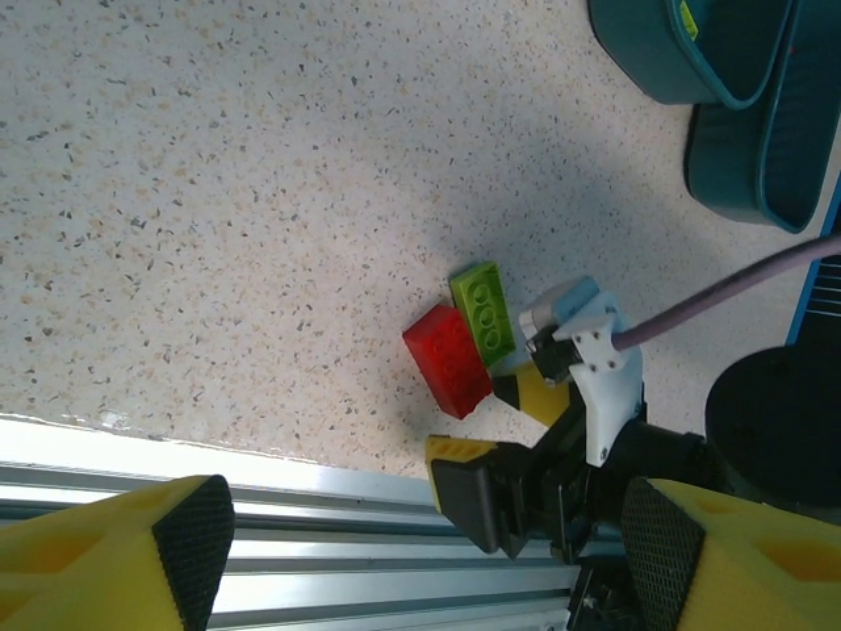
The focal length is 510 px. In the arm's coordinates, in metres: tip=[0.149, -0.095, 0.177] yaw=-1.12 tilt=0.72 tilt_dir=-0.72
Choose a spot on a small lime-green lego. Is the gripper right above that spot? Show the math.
Small lime-green lego: pixel (477, 288)
Where the gripper would land: (184, 328)
Offset right in the picture ≈ 0.164 m
Offset up in the picture ≈ 0.003 m
Picture right, in the arm's axes = (cos(yaw), sin(yaw)) = (cos(-1.12), sin(-1.12)) = (0.436, -0.900)
Picture up, in the arm's axes = (-sin(yaw), cos(yaw)) = (0.900, 0.436)
Move = offset right × picture right + offset up × picture up = 0.164 × (0.436, -0.900) + 0.003 × (0.900, 0.436) = (0.074, -0.146) m
New position = tip + move = (0.149, -0.095) + (0.074, -0.146) = (0.223, -0.241) m
Length of the move = √(0.074² + (-0.146)²) = 0.164 m
Lined up (within 0.02 m)? 0.164 ≥ 0.02, so no
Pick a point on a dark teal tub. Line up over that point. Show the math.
Dark teal tub: pixel (690, 51)
Where the gripper would land: (184, 328)
Offset right in the picture ≈ 0.287 m
Offset up in the picture ≈ 0.145 m
Picture right, in the arm's axes = (cos(yaw), sin(yaw)) = (cos(-1.12), sin(-1.12)) = (0.436, -0.900)
Picture up, in the arm's axes = (-sin(yaw), cos(yaw)) = (0.900, 0.436)
Move = offset right × picture right + offset up × picture up = 0.287 × (0.436, -0.900) + 0.145 × (0.900, 0.436) = (0.256, -0.195) m
New position = tip + move = (0.149, -0.095) + (0.256, -0.195) = (0.405, -0.290) m
Length of the move = √(0.256² + (-0.195)²) = 0.322 m
Already lined up (within 0.02 m)? 0.322 ≥ 0.02, so no
